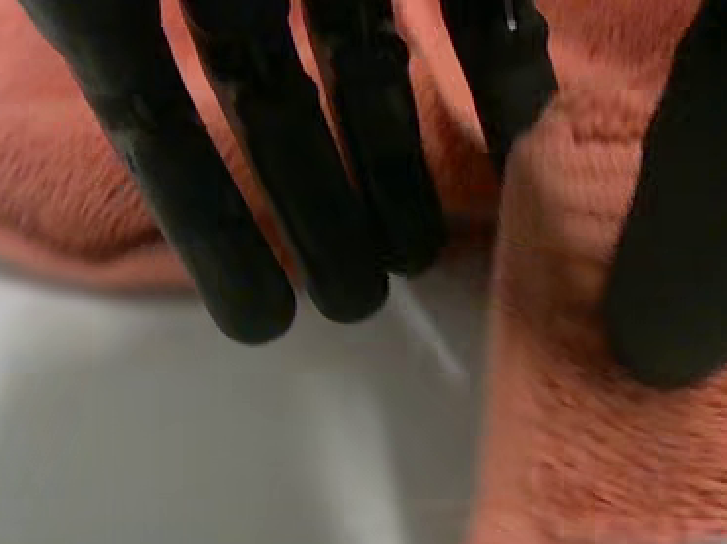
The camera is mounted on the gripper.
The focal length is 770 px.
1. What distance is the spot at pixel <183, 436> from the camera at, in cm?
16.2 cm
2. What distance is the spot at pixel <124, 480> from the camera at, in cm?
15.7 cm
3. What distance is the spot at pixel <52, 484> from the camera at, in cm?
15.8 cm
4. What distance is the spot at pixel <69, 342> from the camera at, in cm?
18.0 cm
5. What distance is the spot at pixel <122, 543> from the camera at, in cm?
14.8 cm
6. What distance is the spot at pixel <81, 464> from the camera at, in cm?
16.0 cm
